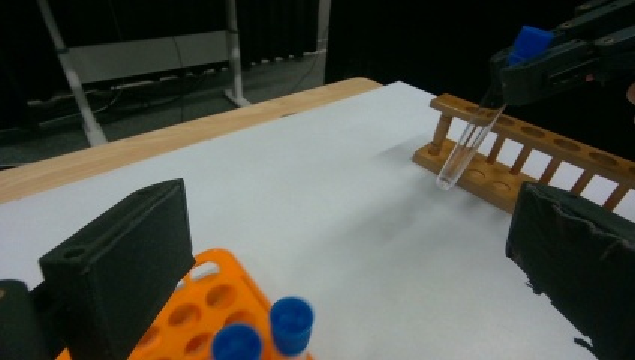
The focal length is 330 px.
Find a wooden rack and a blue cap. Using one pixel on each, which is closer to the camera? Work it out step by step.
Wooden rack: pixel (493, 180), depth ≈ 37.4 cm
Blue cap: pixel (292, 312), depth ≈ 11.9 cm
Depths: 11.9 < 37.4
Closer: blue cap
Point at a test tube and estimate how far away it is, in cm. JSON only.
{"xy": [488, 111], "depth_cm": 20.2}
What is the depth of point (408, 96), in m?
0.58
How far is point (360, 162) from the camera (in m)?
0.41
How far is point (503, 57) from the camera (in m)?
0.20
